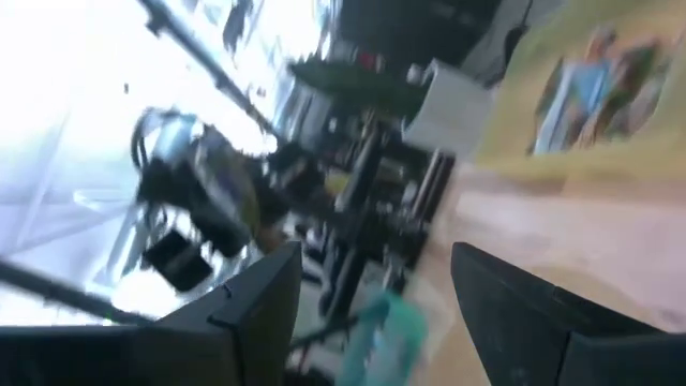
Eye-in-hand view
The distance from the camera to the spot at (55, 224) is 3036 millimeters.
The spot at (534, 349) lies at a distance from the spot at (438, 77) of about 552 millimeters.
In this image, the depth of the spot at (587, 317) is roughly 62 millimeters.
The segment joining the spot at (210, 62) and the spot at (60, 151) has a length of 1568 millimeters.
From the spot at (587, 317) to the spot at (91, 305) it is 892 millimeters.
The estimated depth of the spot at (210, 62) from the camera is 3570 millimeters.
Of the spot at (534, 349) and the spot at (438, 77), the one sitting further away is the spot at (438, 77).
